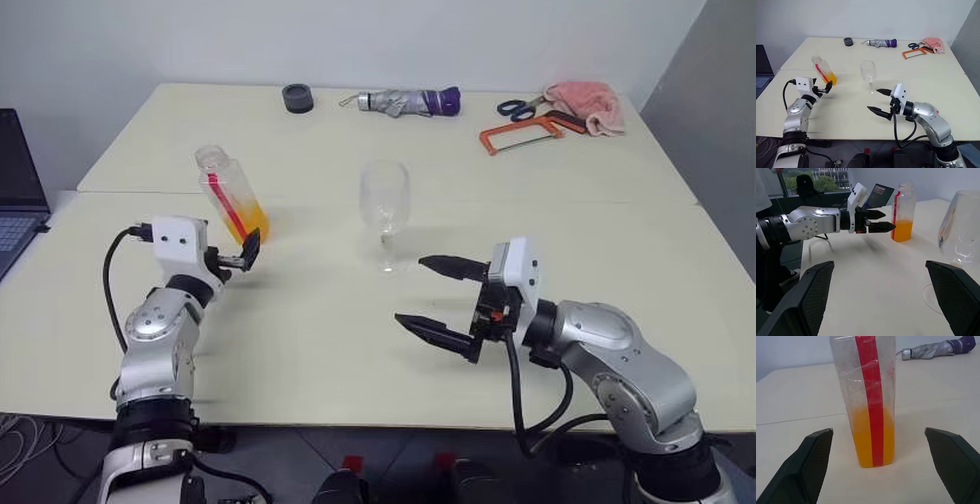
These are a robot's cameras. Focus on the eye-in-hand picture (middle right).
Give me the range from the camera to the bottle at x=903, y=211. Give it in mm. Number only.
387
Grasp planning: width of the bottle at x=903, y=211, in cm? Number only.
6.5
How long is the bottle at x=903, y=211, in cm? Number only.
16.8
